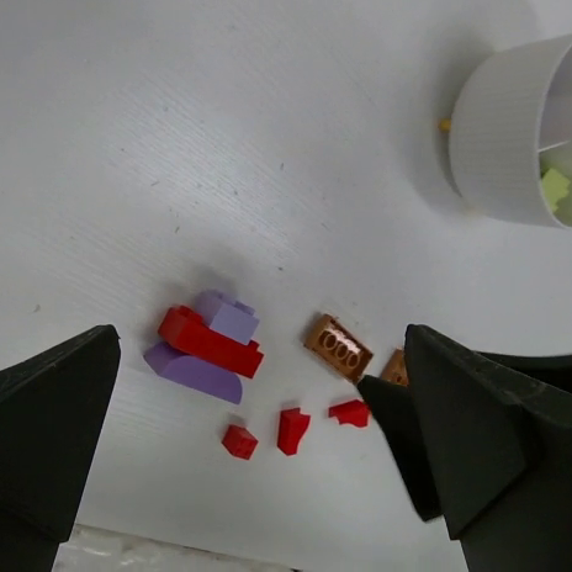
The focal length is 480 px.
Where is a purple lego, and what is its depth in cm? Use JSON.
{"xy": [173, 365], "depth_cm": 29.2}
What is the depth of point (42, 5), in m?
0.246
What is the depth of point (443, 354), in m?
0.117
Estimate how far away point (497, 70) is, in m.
0.368
